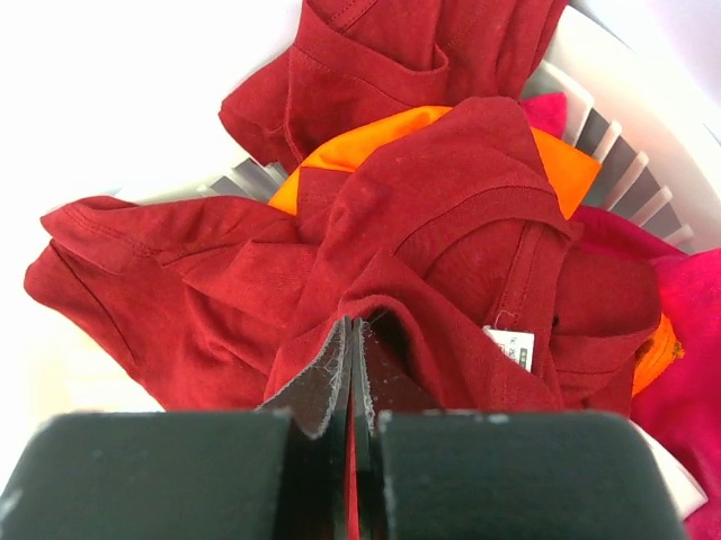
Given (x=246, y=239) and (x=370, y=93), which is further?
(x=246, y=239)

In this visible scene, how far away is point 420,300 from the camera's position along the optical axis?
0.17 metres

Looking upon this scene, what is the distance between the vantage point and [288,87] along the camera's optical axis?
0.839 feet

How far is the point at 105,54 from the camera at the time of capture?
8.83 inches

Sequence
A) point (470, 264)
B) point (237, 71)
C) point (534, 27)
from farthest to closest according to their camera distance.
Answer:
point (237, 71), point (534, 27), point (470, 264)

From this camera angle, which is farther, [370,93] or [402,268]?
[370,93]

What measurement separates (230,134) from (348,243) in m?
0.11

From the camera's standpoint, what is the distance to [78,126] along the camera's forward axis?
253mm

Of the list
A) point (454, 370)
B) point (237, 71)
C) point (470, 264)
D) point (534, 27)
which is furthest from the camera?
point (237, 71)

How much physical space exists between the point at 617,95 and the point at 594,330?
0.407ft

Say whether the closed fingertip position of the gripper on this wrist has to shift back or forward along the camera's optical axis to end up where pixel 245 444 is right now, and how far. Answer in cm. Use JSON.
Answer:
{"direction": "back", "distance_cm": 11.6}

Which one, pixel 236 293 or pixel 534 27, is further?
pixel 236 293

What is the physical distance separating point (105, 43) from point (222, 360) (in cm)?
19.0

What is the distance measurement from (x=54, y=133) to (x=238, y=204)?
109mm

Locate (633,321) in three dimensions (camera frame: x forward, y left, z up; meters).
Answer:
(0.195, -0.123, -0.022)

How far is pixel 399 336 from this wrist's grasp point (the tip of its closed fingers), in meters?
0.02

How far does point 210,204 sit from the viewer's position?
0.29 m

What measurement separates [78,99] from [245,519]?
0.28m

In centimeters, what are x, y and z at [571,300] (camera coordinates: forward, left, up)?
(19.8, -9.6, -1.3)

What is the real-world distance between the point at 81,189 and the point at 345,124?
7.21 inches

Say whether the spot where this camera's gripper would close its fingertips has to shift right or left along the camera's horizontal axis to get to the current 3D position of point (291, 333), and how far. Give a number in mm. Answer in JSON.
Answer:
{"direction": "left", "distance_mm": 35}

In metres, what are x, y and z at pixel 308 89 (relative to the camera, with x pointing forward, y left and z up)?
(0.256, 0.029, 0.106)

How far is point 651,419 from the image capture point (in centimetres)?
19.9

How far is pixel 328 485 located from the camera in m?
0.06

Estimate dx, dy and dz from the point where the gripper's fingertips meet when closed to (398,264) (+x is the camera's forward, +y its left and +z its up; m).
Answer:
(0.034, -0.018, 0.023)

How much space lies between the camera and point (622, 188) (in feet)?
0.84

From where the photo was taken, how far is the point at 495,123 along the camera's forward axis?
0.22 m
